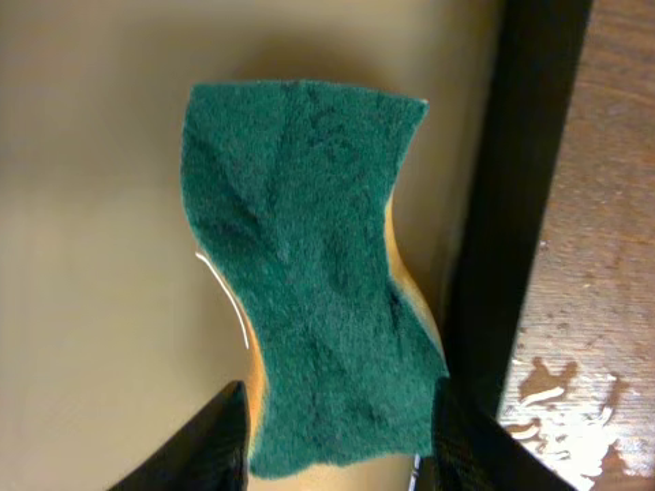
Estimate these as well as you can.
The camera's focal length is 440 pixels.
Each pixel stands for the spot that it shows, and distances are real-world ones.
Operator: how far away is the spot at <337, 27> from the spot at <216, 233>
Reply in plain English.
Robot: My estimate is 8.0 cm.
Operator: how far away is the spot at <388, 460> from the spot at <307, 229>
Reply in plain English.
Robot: My estimate is 10.5 cm.
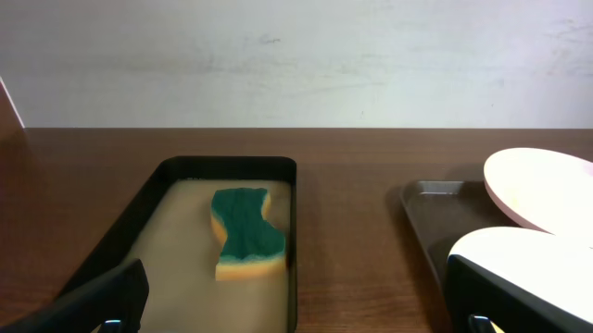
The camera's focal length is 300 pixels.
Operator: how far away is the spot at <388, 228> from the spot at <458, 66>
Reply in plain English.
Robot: My estimate is 39.2 cm.
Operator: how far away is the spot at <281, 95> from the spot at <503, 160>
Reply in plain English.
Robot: My estimate is 39.5 cm.
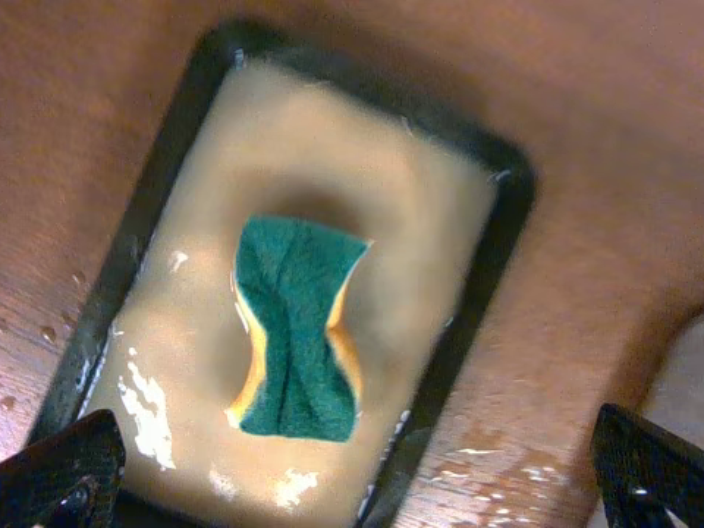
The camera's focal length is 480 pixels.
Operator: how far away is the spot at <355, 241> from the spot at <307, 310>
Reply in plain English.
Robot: My estimate is 4.4 cm.
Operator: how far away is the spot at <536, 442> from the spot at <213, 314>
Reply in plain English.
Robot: My estimate is 21.5 cm.
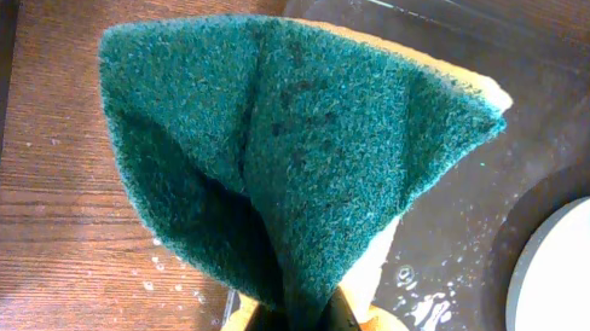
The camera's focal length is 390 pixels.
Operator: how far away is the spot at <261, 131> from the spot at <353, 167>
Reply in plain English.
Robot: My estimate is 2.0 cm.
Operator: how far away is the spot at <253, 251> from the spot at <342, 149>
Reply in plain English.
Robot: My estimate is 2.8 cm.
